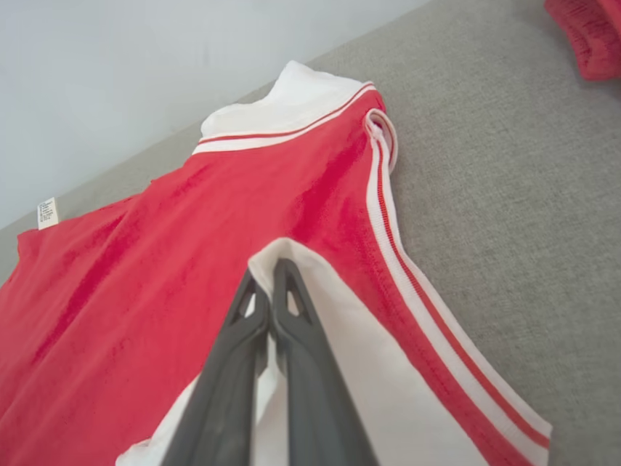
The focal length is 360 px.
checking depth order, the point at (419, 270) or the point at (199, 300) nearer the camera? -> Closer: the point at (419, 270)
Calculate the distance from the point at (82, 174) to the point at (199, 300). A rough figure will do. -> It comes to 55 centimeters.
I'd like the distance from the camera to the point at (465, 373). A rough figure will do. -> About 14 centimeters from the camera.
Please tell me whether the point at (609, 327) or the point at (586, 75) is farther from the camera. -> The point at (586, 75) is more distant.
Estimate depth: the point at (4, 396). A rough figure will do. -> Approximately 24 centimeters.
